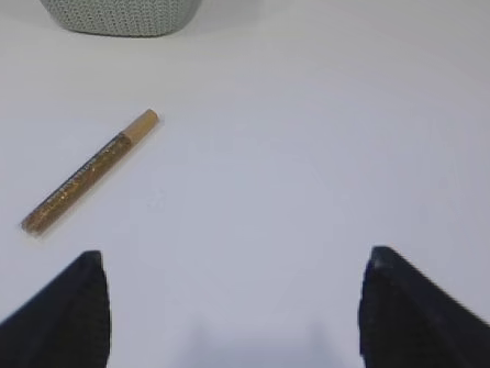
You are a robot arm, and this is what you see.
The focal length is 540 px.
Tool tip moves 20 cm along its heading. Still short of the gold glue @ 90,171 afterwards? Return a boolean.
True
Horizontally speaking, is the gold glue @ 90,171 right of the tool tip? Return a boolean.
False
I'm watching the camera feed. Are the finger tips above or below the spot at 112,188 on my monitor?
Below
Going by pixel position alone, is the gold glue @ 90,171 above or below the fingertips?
Above
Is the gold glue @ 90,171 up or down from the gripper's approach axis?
Down
